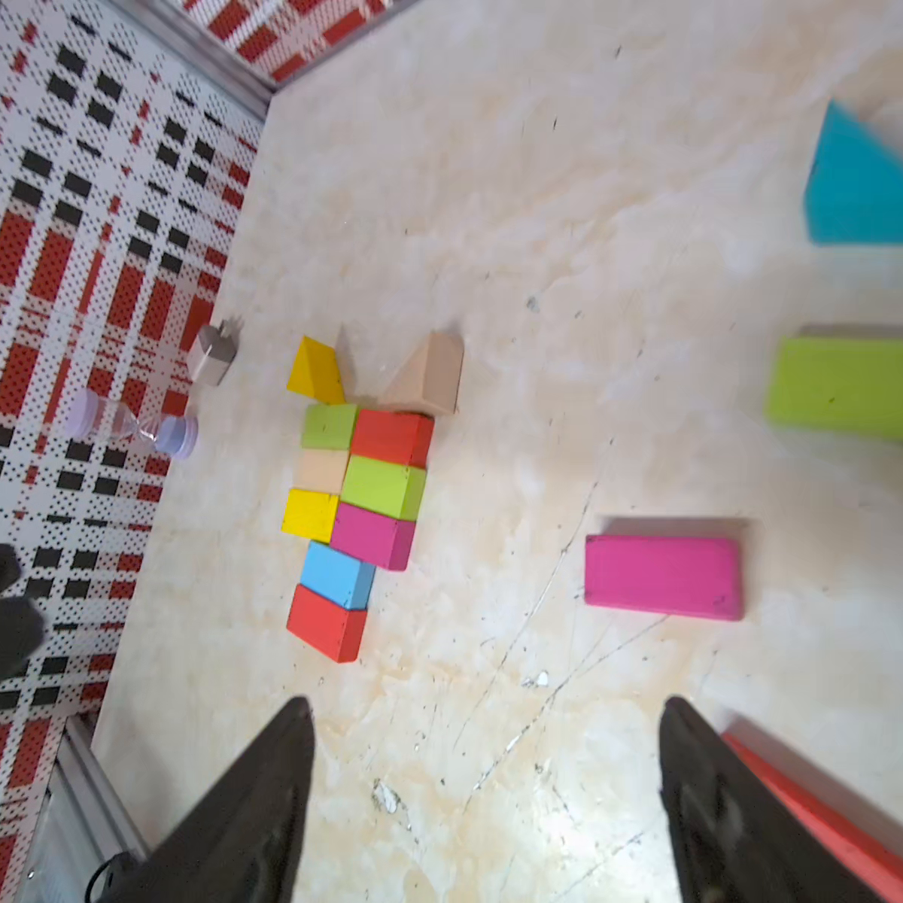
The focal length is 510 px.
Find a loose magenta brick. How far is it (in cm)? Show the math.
Location: (662, 576)
Endpoints: (584, 575), (740, 579)
Size in pixels = sqrt((740 - 584)**2 + (579 - 575)**2) = 156 px
Physical size ~ 6.0 cm
Depth = focal length * physical size / size in pixels = 510 * 6.0 / 156 = 19.6 cm
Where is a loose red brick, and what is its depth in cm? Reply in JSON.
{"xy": [831, 813], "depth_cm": 16.2}
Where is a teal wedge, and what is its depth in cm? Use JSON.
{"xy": [864, 188], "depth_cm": 17.5}
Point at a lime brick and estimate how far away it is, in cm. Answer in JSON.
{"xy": [881, 390], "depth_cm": 17.1}
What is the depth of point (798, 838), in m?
0.067
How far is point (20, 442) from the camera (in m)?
0.522
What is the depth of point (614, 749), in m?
0.213
